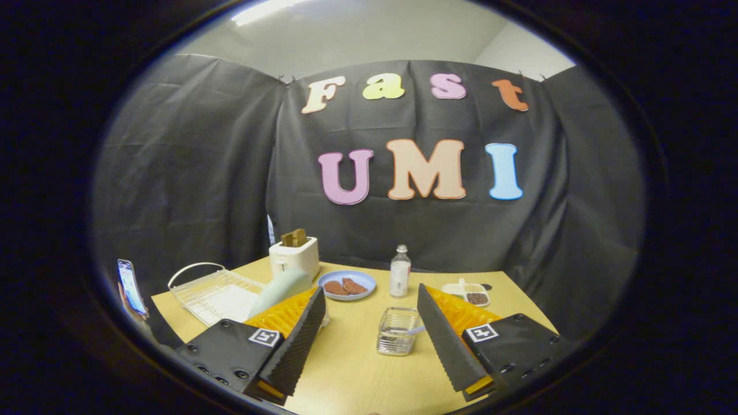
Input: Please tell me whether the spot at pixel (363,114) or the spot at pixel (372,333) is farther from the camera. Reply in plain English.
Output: The spot at pixel (363,114) is further away.
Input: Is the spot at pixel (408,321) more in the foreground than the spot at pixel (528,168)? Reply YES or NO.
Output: YES
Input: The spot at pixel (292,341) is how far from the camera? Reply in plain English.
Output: Roughly 6.5 centimeters.
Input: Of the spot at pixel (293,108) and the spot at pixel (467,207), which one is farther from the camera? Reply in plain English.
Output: The spot at pixel (293,108) is farther.
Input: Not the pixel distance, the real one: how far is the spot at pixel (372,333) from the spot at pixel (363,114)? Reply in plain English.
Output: Roughly 109.5 centimeters in a straight line.
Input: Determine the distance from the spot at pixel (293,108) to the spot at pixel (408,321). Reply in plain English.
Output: Estimated: 137.5 centimeters.
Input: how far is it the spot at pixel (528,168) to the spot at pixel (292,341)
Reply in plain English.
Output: 102.2 centimeters or so.
